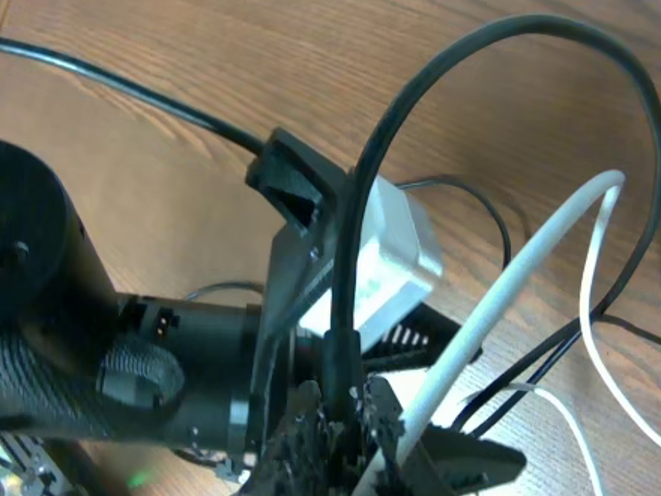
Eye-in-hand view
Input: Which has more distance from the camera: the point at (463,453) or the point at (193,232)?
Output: The point at (193,232)
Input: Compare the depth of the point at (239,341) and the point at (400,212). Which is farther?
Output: The point at (239,341)
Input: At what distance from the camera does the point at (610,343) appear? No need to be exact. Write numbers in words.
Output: Thirty-two centimetres
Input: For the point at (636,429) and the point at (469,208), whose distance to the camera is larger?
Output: The point at (469,208)
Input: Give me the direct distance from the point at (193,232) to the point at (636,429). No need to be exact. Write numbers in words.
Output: Forty-two centimetres
